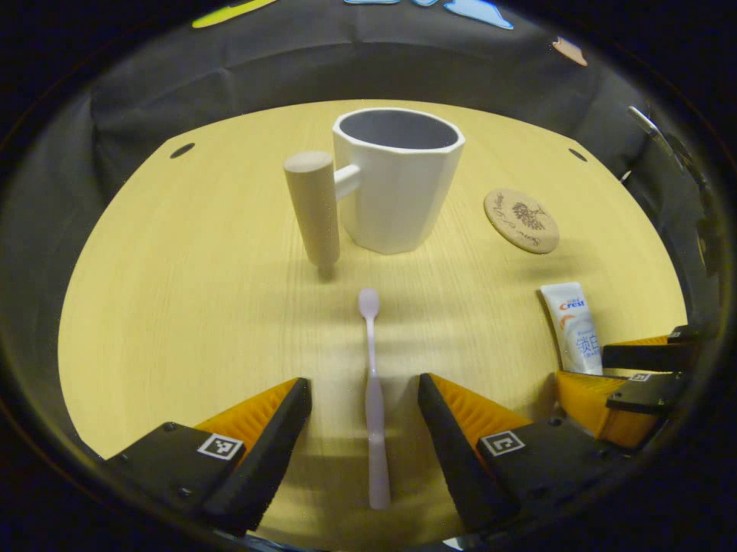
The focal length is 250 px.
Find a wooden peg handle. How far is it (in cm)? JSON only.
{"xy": [315, 207], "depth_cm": 12.1}
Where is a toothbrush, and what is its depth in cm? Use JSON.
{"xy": [372, 384], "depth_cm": 15.1}
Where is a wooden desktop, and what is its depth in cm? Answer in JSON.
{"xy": [186, 291], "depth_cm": 19.7}
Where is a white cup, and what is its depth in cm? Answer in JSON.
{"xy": [400, 179], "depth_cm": 13.0}
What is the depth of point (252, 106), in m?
0.438
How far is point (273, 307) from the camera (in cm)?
18.6
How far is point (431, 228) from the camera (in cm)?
19.4
